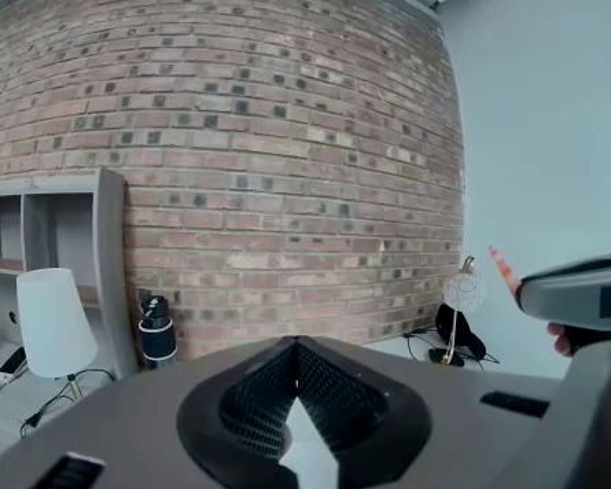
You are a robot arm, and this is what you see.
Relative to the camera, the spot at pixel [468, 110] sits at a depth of 80 cm.
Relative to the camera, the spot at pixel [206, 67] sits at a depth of 48 cm.
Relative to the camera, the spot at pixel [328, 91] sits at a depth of 61 cm.
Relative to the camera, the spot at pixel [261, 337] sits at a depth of 64 cm.
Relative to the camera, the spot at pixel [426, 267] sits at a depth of 84 cm.
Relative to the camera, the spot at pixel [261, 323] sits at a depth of 63 cm.
